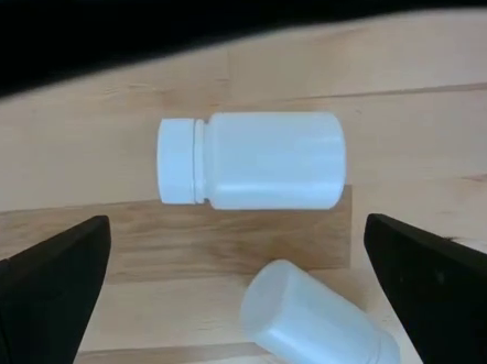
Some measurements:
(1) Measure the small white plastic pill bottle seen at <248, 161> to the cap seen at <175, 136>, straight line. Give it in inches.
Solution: I get 1 in.
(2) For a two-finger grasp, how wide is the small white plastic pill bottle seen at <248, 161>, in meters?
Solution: Around 0.04 m, I'd say.
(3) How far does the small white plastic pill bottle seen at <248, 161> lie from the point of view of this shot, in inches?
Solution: That's 5 in.
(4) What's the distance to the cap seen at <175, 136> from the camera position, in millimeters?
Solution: I'd say 137 mm.
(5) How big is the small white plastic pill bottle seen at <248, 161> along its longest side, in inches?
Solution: Around 3 in, longest side.
